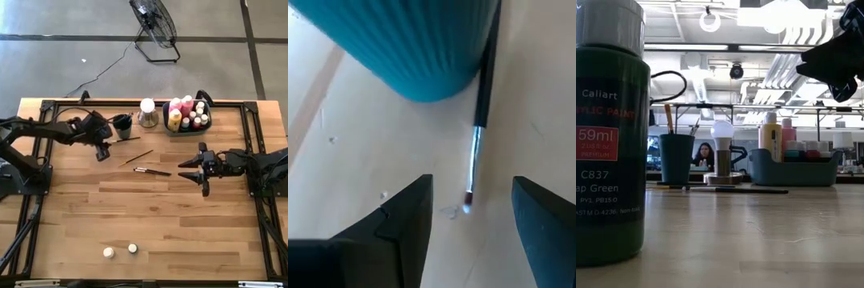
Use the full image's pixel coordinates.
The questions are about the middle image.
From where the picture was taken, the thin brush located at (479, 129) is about 4.9in away.
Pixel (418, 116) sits 5.2in from the camera.
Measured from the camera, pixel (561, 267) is 2.6in away.
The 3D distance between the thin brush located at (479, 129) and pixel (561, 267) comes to 2.8in.
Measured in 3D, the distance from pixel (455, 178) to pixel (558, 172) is 1.9in.
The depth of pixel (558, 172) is 4.5in.
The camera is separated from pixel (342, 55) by 5.9in.
